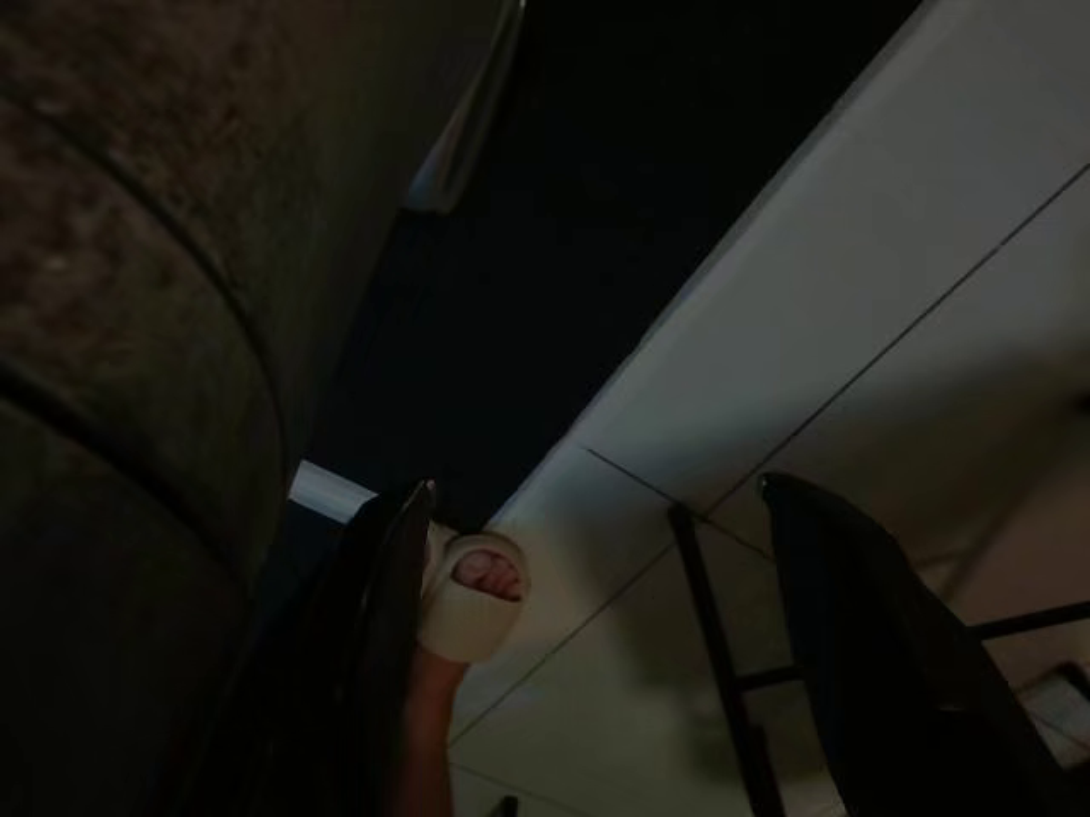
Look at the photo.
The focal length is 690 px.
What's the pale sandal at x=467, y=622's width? Around 9.4 cm, I'd say.
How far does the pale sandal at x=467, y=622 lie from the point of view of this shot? Looks like 68.0 cm.
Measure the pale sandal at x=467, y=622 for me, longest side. I make the pale sandal at x=467, y=622 about 13.4 cm.
